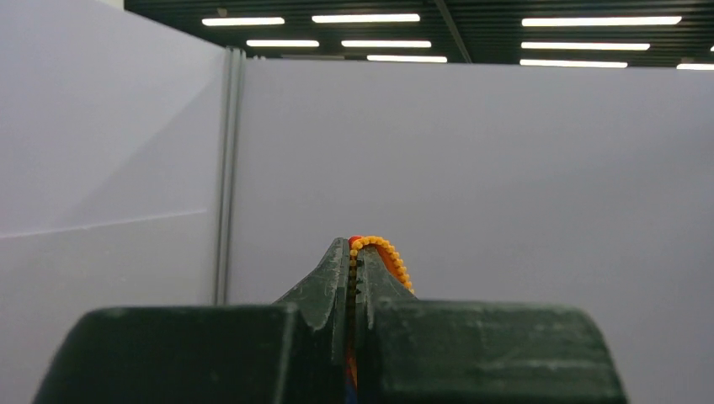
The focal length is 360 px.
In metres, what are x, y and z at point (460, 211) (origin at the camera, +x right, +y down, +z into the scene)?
(0.210, 0.015, 0.739)

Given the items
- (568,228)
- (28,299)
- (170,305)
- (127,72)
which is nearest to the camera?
(28,299)

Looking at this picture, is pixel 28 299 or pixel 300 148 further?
pixel 300 148

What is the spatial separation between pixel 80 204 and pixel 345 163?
484 mm

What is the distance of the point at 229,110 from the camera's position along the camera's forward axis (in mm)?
841

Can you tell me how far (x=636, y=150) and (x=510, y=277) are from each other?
32.3 cm

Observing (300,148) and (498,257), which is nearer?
(498,257)

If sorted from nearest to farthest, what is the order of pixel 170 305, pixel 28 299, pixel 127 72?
pixel 28 299
pixel 127 72
pixel 170 305

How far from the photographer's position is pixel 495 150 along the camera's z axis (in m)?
0.72

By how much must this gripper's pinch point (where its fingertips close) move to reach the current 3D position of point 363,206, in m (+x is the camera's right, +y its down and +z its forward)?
(0.017, -0.013, 0.642)

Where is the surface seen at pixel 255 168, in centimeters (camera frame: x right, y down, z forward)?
(-23.8, -8.4, 85.6)

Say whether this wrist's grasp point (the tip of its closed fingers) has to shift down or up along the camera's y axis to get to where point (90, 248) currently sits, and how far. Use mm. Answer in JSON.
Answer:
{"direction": "down", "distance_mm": 57}

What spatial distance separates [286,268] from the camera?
84.6 cm

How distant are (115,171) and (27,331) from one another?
27.5 centimetres

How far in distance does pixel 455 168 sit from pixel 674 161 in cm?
37.7

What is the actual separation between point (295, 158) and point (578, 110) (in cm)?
57.8

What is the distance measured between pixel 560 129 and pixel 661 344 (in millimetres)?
434

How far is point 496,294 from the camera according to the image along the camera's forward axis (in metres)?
0.73

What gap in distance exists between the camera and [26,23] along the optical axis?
0.49 meters

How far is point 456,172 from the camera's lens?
73.8 centimetres

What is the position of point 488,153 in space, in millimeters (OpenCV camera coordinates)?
(262, -101, 720)

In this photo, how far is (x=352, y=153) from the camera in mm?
793

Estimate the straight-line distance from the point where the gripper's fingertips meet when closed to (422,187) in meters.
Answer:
0.63

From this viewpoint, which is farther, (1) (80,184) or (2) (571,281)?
(2) (571,281)

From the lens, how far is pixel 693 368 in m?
0.64

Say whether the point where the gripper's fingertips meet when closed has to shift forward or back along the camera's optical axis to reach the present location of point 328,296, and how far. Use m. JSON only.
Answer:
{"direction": "back", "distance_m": 0.063}

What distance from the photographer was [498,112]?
2.335 feet
